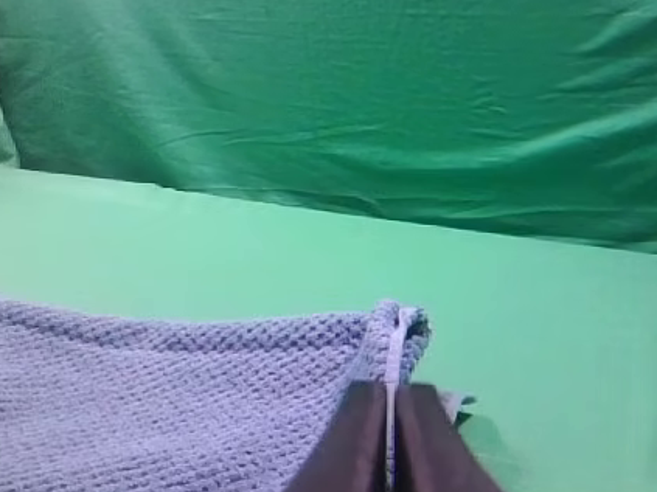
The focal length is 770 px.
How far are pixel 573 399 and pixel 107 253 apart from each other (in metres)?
0.459

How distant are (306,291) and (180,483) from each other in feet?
0.891

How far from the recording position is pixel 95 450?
17.27 inches

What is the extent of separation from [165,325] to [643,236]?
453 mm

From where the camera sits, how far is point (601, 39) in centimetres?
67.4

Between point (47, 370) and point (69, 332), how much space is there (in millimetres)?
33

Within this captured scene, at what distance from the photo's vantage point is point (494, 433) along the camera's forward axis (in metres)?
0.468

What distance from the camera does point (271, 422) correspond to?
0.434m

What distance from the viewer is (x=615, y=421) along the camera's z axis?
470 millimetres

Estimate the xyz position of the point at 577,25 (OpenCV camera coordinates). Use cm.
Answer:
(22.5, -20.1, 67.9)

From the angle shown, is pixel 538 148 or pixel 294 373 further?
pixel 538 148

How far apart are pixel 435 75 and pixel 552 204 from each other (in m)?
0.174

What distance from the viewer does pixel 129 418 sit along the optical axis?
1.544ft

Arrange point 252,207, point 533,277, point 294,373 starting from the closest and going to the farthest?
point 294,373, point 533,277, point 252,207

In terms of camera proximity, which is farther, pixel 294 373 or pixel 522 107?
pixel 522 107

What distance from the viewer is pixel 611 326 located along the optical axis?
573 mm

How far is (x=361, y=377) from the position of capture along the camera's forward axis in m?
0.416

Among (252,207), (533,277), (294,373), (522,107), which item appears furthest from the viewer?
(252,207)

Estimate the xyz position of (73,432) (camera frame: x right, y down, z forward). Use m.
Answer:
(-0.146, 0.107, 0.462)

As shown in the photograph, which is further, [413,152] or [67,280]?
[413,152]

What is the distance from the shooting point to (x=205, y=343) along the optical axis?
514mm

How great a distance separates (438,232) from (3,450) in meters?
0.438

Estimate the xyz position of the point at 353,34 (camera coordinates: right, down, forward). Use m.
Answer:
(0.025, -0.217, 0.783)
